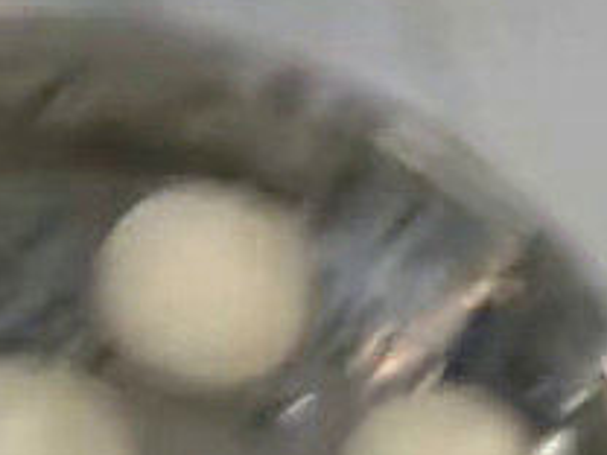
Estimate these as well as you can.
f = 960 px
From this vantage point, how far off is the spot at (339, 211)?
0.391 metres
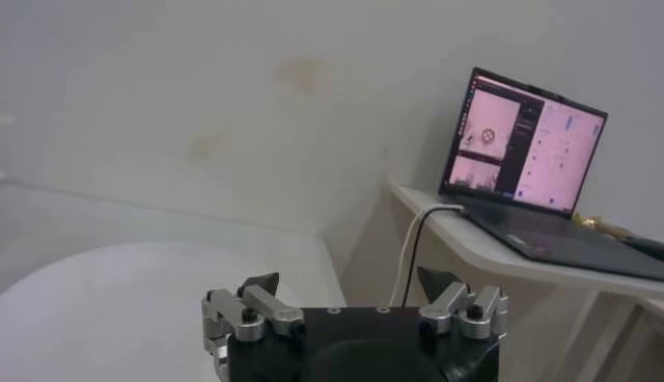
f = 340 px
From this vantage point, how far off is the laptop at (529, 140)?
0.693 metres
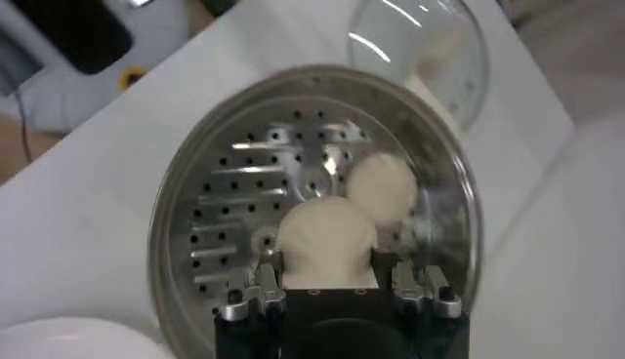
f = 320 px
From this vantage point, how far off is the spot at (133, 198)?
0.408 metres
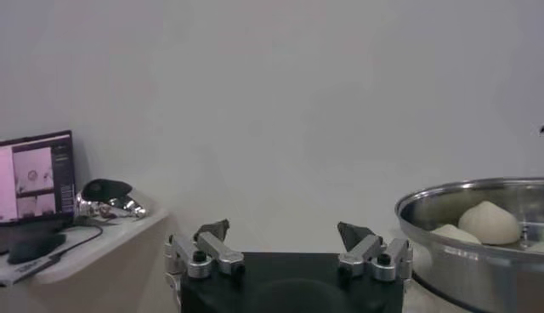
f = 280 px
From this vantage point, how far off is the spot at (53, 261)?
0.468 metres
